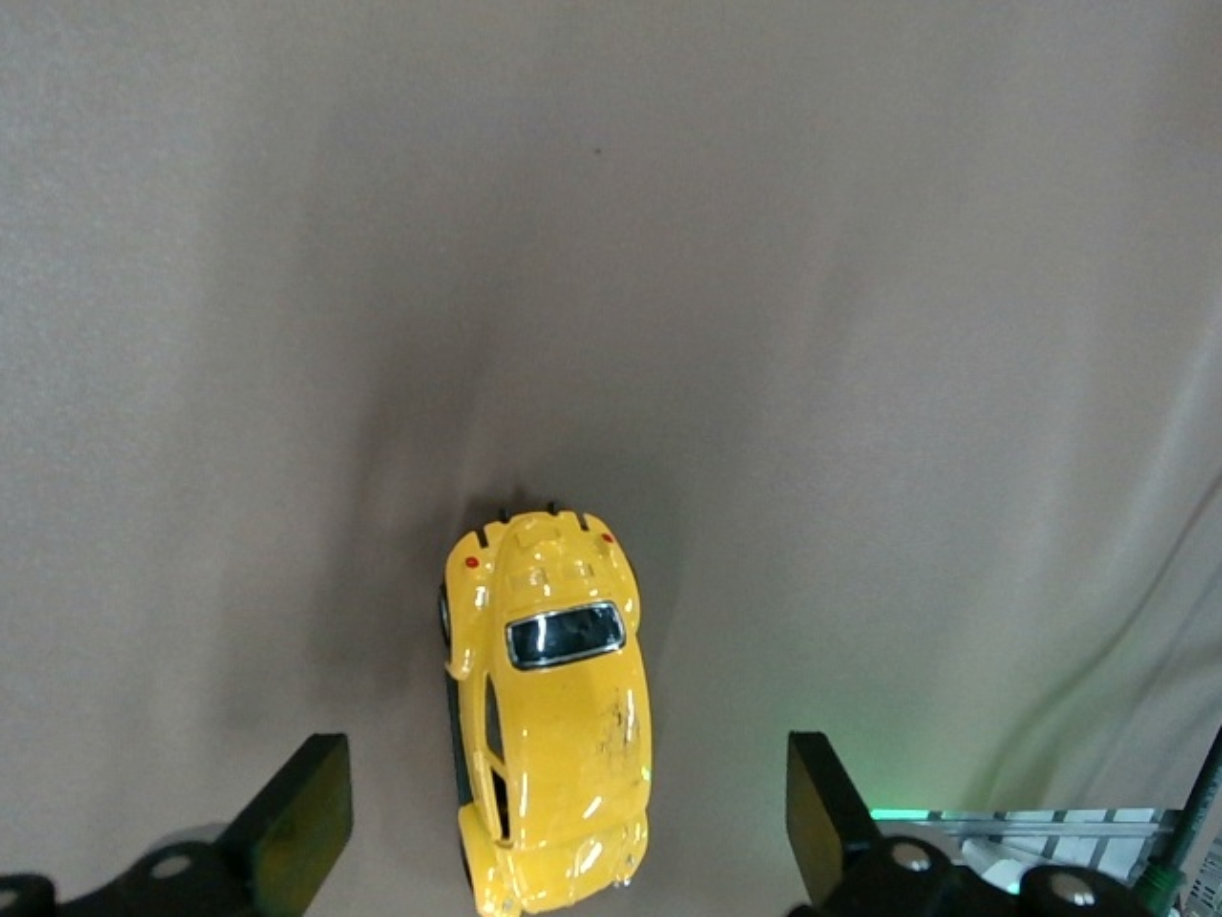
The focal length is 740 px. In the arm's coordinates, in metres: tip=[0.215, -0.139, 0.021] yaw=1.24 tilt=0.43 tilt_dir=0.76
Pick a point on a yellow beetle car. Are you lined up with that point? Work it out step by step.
Yellow beetle car: at (552, 736)
Going straight down, the gripper lands at: (570, 746)
Gap right in the image ~ -0.005 m
Gap up in the image ~ 0.006 m
Image right, in the arm's axes = (cos(yaw), sin(yaw)) = (cos(1.24), sin(1.24)) = (0.325, 0.946)
Image up, in the arm's axes = (-sin(yaw), cos(yaw)) = (-0.946, 0.325)
Move = gap right * image right + gap up * image up = -0.005 * (0.325, 0.946) + 0.006 * (-0.946, 0.325) = (-0.007, -0.003) m
Goal = tip + move = (0.215, -0.139) + (-0.007, -0.003) = (0.208, -0.142) m
Length of the move = sqrt((-0.007)**2 + (-0.003)**2) = 0.008 m
Lined up (within 0.02 m)? 0.008 < 0.02, so yes
